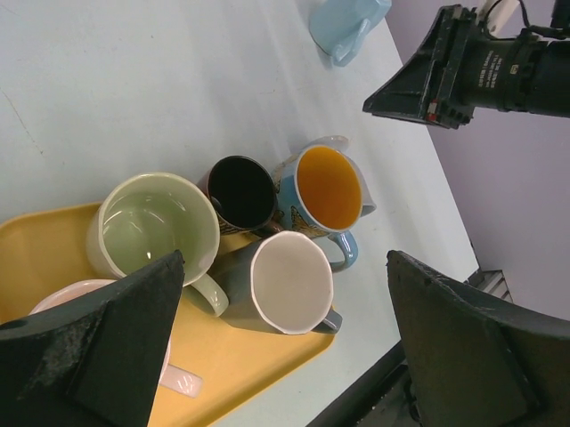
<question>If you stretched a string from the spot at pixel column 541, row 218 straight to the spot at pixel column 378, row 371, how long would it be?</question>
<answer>46.2 cm.</answer>
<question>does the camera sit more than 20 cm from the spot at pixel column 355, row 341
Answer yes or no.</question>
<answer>Yes.</answer>
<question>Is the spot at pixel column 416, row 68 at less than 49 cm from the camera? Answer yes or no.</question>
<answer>Yes.</answer>
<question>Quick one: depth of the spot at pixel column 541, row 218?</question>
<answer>66.4 cm.</answer>
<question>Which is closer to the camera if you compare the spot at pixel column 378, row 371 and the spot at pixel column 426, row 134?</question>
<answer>The spot at pixel column 378, row 371.</answer>
